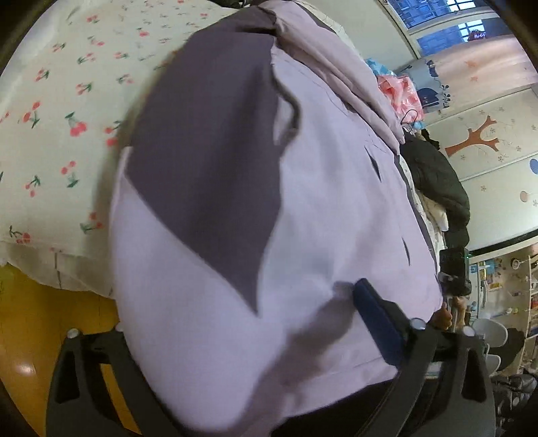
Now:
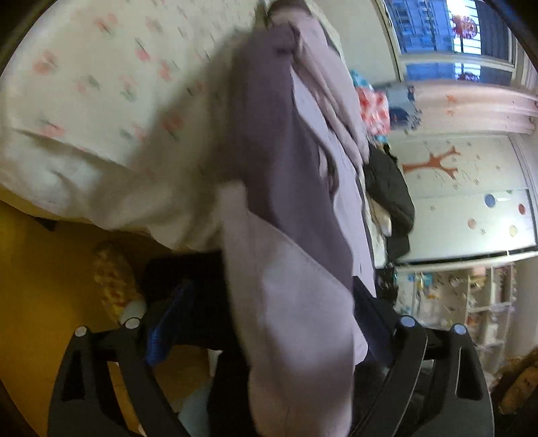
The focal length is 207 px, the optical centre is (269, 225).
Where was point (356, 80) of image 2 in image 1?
[375, 69]
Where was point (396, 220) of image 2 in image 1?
[452, 212]
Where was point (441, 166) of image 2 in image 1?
[482, 140]
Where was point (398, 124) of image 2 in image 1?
[430, 105]
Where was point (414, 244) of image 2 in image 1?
[472, 232]
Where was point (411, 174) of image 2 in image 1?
[455, 156]
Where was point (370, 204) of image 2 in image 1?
[422, 200]
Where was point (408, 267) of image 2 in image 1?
[469, 258]
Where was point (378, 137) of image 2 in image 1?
[415, 124]
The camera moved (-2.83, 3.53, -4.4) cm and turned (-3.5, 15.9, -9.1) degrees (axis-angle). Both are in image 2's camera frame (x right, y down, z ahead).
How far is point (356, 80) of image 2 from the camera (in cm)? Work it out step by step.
Match in image 1: (375, 69)
Lens distortion: too large to triangulate
Depth by eye ≈ 90.8 cm
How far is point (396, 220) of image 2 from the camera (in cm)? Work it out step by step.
Match in image 1: (452, 212)
Lens distortion: too large to triangulate
Depth by eye ≈ 86.2 cm
